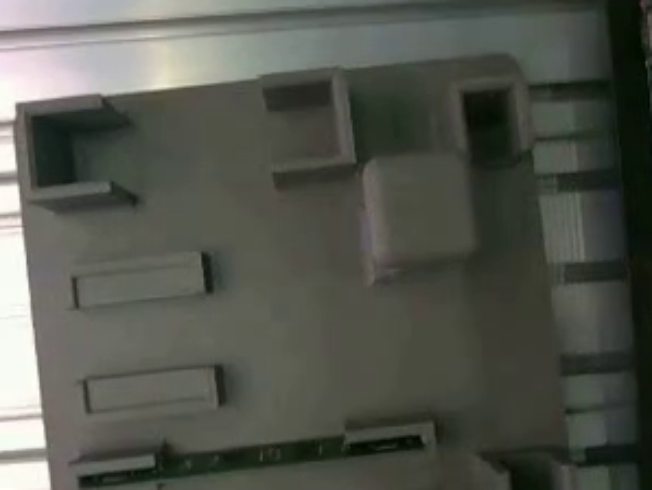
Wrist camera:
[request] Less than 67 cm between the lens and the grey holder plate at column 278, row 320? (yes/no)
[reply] yes
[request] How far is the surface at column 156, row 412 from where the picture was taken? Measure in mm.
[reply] 349 mm
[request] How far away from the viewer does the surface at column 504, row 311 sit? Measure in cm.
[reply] 36 cm
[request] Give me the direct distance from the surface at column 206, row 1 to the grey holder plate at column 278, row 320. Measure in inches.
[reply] 6 in
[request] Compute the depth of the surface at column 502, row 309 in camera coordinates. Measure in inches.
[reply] 14 in
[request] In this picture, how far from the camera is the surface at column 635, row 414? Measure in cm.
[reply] 37 cm
